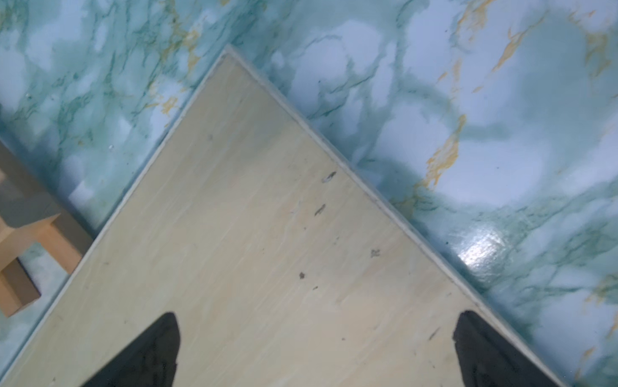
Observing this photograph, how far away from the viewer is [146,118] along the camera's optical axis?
17.2 cm

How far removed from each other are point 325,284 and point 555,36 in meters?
0.15

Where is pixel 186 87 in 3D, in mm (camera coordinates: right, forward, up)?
(-72, 162, 58)

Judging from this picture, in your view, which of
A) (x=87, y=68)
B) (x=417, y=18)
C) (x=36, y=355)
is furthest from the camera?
(x=36, y=355)

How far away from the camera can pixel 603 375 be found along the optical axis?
14.9cm

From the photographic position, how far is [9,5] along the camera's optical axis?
17.4cm

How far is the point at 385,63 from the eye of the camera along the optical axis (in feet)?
0.45

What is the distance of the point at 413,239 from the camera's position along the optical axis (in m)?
0.14

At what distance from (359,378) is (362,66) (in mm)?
154

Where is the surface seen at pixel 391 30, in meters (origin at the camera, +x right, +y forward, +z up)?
(0.041, 0.135, 0.076)

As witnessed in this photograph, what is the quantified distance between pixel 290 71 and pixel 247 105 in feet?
0.10

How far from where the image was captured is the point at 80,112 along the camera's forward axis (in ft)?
0.59

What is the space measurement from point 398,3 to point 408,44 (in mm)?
19

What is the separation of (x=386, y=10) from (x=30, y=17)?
8.71 inches

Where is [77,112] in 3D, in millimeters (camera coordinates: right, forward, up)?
(-150, 181, 50)

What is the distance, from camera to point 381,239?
141 millimetres

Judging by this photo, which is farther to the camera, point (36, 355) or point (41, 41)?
point (36, 355)

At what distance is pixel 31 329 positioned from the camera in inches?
9.14

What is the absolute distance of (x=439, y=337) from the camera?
0.480 ft

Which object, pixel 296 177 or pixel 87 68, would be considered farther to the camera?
pixel 87 68

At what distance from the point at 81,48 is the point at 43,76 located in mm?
36

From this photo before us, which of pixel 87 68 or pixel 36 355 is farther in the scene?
pixel 36 355

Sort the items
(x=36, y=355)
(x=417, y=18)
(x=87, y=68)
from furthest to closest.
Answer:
1. (x=36, y=355)
2. (x=87, y=68)
3. (x=417, y=18)
